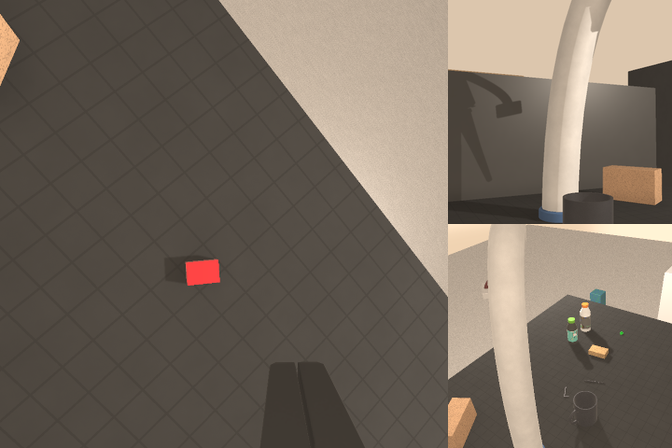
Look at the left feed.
Camera distance of the block at <202, 272>? The block at <202, 272> is at a depth of 358mm.
I want the one farther from the camera, the spot at pixel <99, 9> or the spot at pixel <383, 144>. Comparing the spot at pixel <99, 9> with the spot at pixel <383, 144>, the object at greater depth is the spot at pixel <383, 144>.
What is the distance between the camera and the spot at pixel <12, 20>? The camera sees the spot at pixel <12, 20> at a depth of 355mm.
Is the gap between the camera and the spot at pixel <194, 119> smaller than 650mm? True or false? True
Can you estimate how far the spot at pixel <298, 20> is from the block at <202, 272>? Taking depth into account, the block at <202, 272> and the spot at pixel <298, 20> are 1374mm apart.
How far is the spot at pixel <298, 20> from me, looking through this camera? The distance between the lens and the spot at pixel <298, 20> is 1383mm.
Does the spot at pixel <261, 227> lie beyond 200mm of the camera? True or false? True
